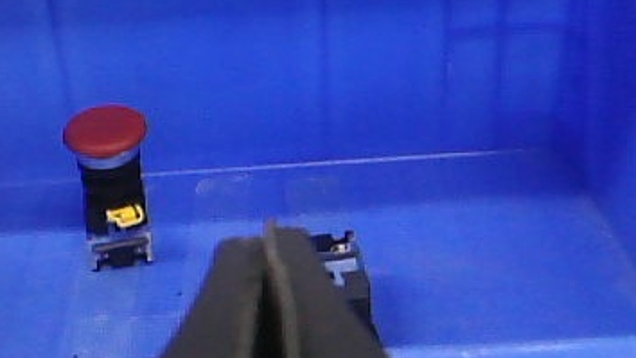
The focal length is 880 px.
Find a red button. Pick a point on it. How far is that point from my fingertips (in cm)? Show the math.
Where the fingertips would meet: pixel (270, 302), depth ≈ 11.7 cm
Red button: pixel (103, 132), depth ≈ 40.6 cm
Forward = object depth − fingertip depth = 40.6 − 11.7 = 28.9 cm
Right of the fingertips ≈ -6.9 cm
Down from the fingertips ≈ 0.2 cm
Total distance = √(forward² + right² + down²) = √(28.9² + (-6.9)² + 0.2²) = 29.7 cm
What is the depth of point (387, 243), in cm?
43.5
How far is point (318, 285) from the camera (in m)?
0.097
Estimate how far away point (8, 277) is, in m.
0.429
